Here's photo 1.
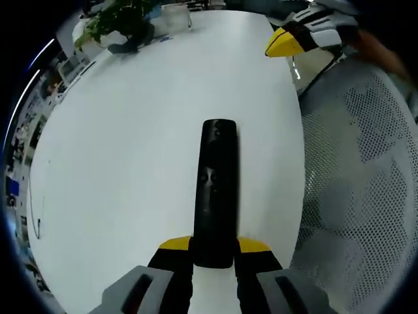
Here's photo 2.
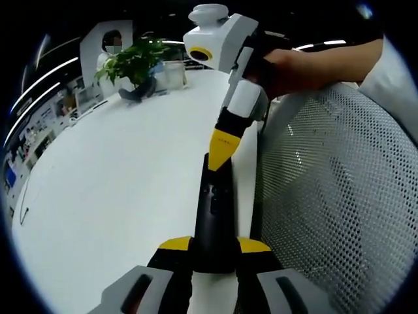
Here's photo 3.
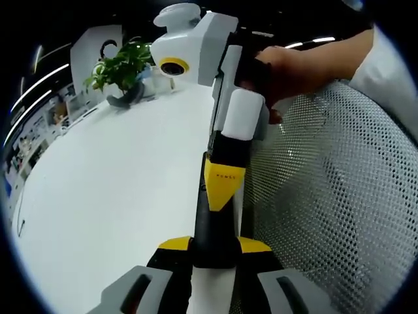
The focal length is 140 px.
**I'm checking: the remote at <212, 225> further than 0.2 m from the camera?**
No.

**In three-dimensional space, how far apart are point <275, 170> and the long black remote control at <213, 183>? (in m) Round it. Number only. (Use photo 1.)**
0.07

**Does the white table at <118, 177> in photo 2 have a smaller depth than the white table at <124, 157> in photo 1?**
No.

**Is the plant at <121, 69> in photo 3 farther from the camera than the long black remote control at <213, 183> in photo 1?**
Yes.

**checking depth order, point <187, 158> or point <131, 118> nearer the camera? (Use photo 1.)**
point <187, 158>

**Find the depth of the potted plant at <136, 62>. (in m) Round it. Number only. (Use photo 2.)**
0.39

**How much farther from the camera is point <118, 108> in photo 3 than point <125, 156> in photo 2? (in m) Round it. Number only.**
0.24

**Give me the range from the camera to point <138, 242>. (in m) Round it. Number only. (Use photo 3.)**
0.12

